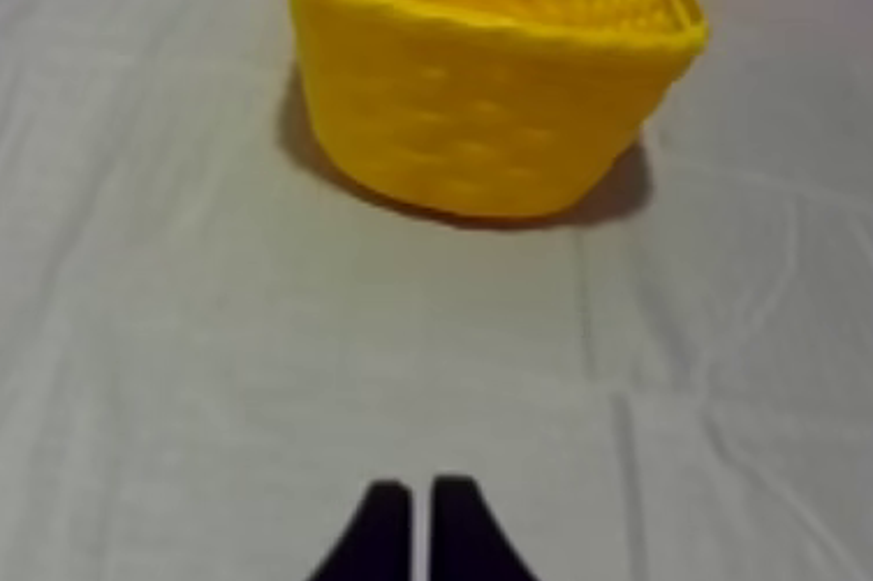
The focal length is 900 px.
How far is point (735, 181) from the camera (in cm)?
46.5
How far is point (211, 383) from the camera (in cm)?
31.4
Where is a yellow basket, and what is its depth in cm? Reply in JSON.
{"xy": [503, 24], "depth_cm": 31.2}
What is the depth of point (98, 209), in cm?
36.1
